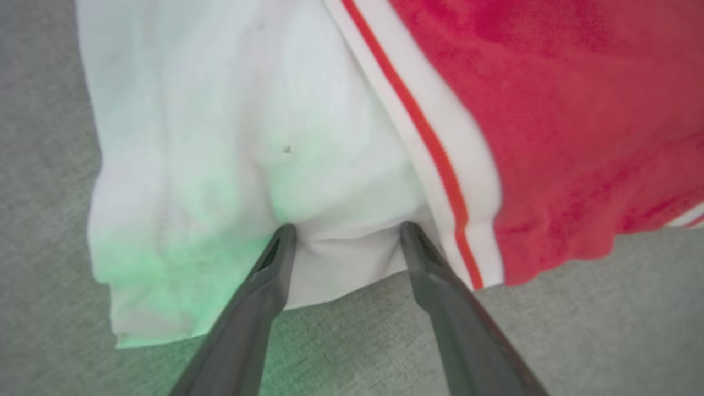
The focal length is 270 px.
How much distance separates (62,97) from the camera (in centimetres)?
8.4

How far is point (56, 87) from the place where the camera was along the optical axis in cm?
8.4

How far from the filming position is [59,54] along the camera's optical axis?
8.4 cm

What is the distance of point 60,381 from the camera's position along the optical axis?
0.296 ft

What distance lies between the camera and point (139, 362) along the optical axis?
0.092m

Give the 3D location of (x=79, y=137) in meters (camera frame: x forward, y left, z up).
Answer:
(0.087, 0.091, 0.018)

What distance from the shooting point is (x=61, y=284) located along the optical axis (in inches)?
3.43

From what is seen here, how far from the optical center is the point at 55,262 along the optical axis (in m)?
0.086

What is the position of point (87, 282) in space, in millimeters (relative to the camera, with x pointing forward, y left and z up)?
(88, 89, -31)

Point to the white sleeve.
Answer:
(220,110)

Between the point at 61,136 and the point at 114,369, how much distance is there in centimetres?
8.3

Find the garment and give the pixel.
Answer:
[550, 110]

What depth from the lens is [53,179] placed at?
85 millimetres
